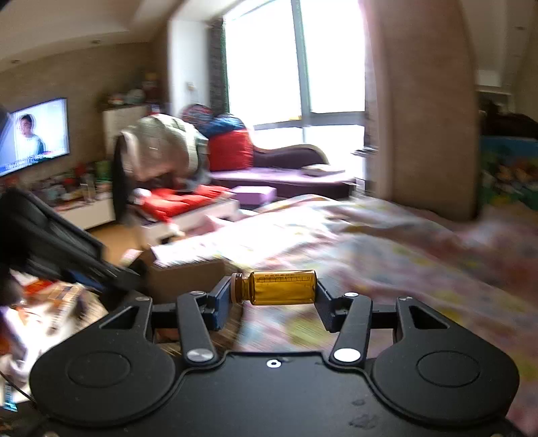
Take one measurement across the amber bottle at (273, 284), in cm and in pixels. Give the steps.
Physical size ≈ 1.7 cm
Edge pixels: (273, 271), (274, 304)
Size in pixels = √((274 − 273)² + (304 − 271)²) = 33 px
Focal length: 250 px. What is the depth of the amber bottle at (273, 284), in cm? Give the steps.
Distance = focal length × physical size ÷ size in pixels = 250 × 1.7 ÷ 33 = 12.9 cm
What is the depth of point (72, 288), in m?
0.57
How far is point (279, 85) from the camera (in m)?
2.06
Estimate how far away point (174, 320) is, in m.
0.09
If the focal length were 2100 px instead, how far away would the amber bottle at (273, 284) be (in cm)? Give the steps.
Distance = focal length × physical size ÷ size in pixels = 2100 × 1.7 ÷ 33 = 108.2 cm
